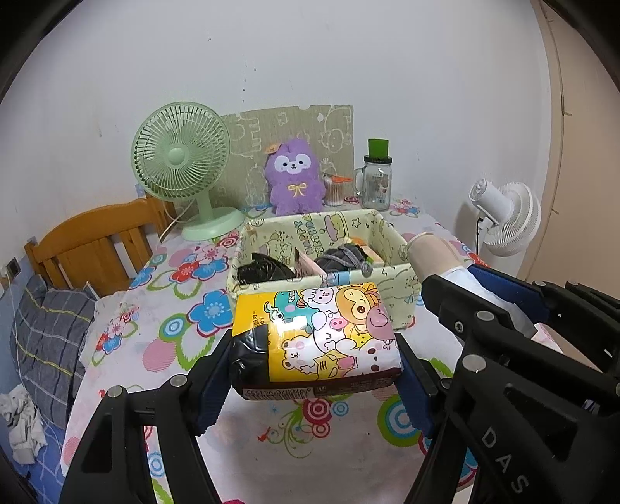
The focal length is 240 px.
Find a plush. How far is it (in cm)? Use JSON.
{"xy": [291, 170], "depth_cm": 54.3}
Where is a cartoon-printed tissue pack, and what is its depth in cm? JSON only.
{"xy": [319, 342], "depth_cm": 9.9}
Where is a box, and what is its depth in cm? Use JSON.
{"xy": [276, 237], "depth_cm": 34.1}
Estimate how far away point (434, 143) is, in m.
0.634
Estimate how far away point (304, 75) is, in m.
0.485
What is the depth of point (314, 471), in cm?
15.1
